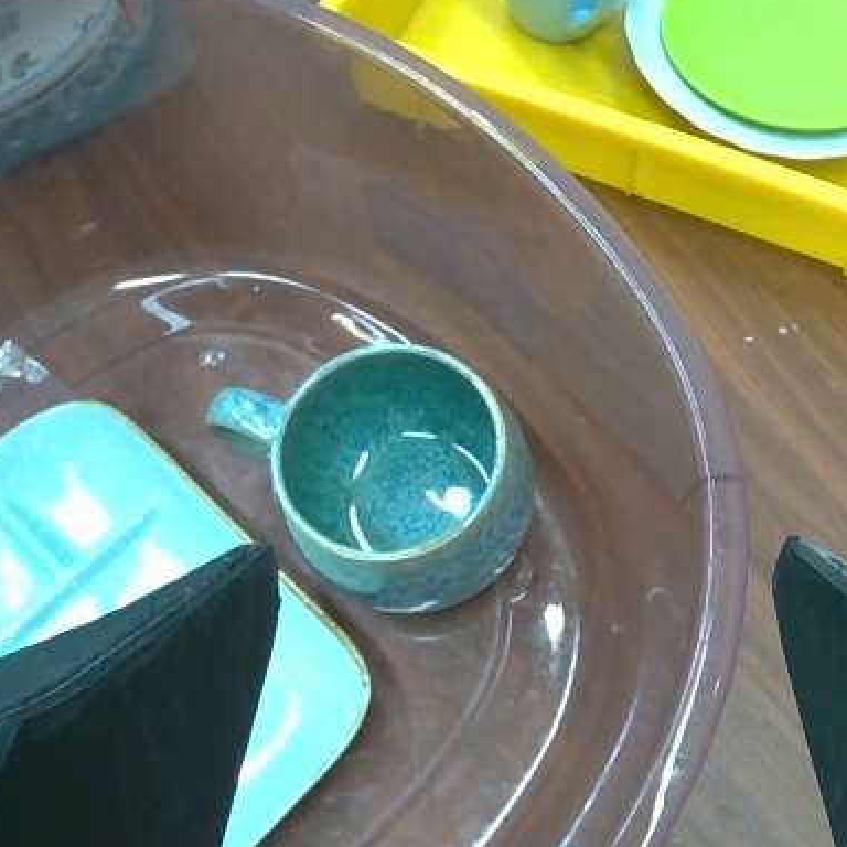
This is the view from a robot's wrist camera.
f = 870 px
Operator: Measuring the gap starting at the gripper and ending at the mug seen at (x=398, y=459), which direction would the ruler point, from the camera's view, left or right? Format: JSON
Robot: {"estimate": "left"}
Operator: If the gripper's lateral error is its position minus the mug's, with leftward positive in the camera view, is that error positive or negative? Format: JSON
Robot: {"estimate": "negative"}
